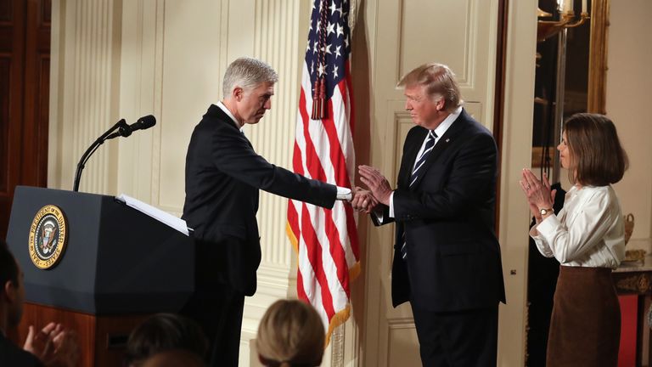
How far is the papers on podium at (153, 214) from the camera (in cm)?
627.7
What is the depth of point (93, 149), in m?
8.156
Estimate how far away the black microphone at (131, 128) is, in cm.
760.2
